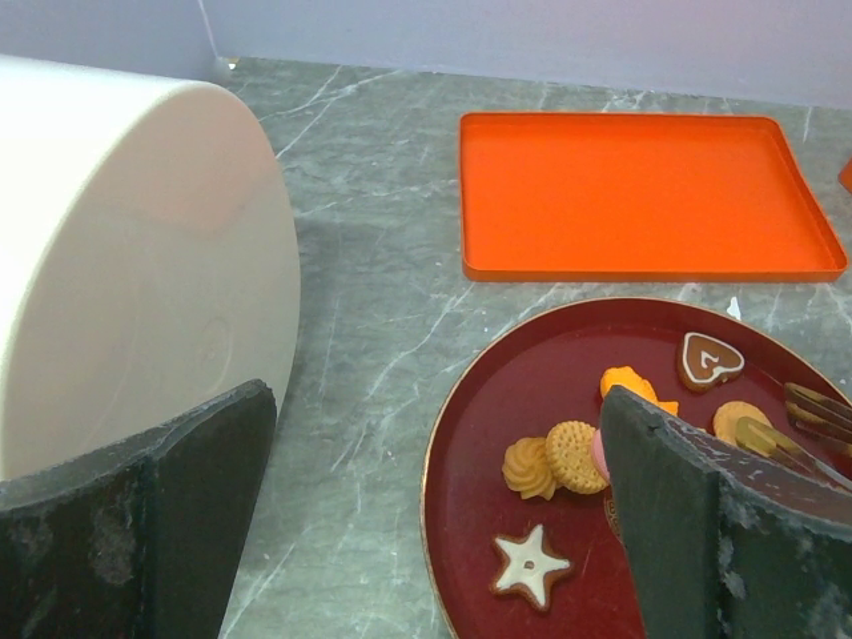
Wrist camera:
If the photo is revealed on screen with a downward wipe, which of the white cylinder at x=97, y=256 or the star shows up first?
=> The white cylinder
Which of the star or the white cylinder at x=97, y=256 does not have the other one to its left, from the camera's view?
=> The white cylinder
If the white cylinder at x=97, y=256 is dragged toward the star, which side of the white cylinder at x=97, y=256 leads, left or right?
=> Right
